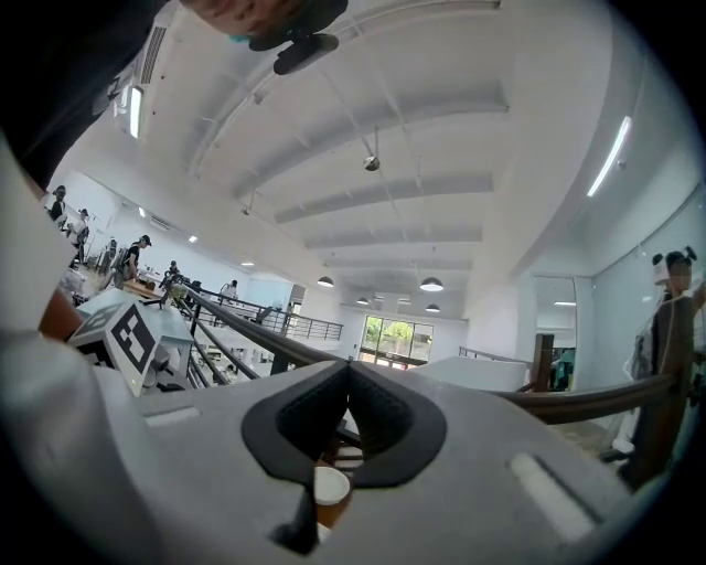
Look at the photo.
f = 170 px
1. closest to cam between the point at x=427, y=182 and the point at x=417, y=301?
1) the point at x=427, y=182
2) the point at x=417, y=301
1
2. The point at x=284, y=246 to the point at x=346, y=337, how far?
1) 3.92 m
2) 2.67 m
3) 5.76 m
1
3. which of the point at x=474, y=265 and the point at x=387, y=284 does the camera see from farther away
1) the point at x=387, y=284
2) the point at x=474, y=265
1
